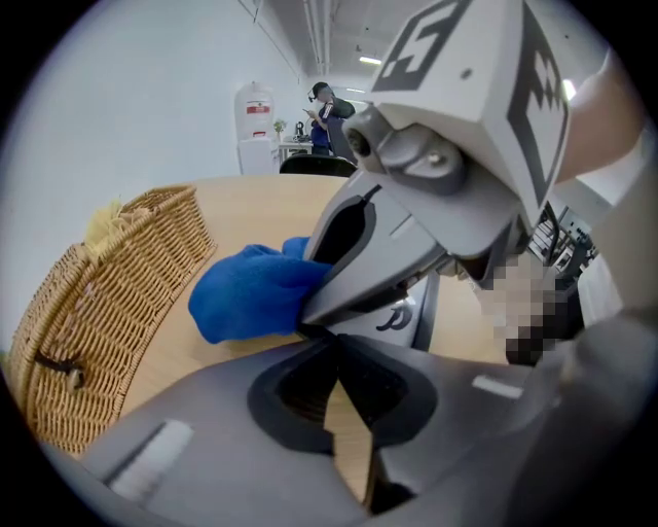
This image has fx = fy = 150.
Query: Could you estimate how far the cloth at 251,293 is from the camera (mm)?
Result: 105 mm
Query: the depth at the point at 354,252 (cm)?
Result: 9.8 cm
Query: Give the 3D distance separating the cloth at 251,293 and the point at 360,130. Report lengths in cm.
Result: 13.2 cm
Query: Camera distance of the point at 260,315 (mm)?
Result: 109 mm
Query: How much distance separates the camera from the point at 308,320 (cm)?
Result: 11.1 cm
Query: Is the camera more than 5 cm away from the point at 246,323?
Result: Yes
